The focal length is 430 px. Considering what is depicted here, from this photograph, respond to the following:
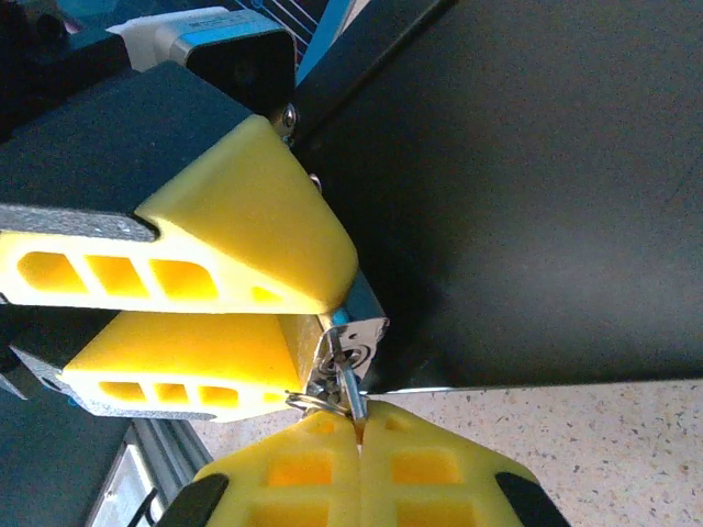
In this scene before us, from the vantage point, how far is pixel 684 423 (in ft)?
0.661

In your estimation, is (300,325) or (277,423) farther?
(277,423)

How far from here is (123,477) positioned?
1.953 ft

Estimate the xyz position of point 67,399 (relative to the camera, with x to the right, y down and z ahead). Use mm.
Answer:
(-387, 178, 577)

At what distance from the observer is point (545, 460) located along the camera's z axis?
23.7cm

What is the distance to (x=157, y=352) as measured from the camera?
0.322ft

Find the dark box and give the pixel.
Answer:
(549, 187)

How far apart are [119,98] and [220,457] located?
0.448 meters

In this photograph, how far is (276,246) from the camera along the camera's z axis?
7.8 cm

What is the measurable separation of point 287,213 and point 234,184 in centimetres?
1.1

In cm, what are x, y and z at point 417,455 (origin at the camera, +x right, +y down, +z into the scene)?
(1.1, 3.1, 7.0)

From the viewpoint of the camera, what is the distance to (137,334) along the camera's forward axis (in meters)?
0.101

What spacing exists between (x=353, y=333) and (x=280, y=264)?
0.021 m

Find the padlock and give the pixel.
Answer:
(349, 347)

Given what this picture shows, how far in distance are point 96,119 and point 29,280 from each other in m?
0.032

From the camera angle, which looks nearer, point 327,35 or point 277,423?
point 277,423

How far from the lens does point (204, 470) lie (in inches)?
2.58

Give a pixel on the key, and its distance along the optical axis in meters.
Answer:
(353, 395), 0.086 meters

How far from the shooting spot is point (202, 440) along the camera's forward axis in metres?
0.488
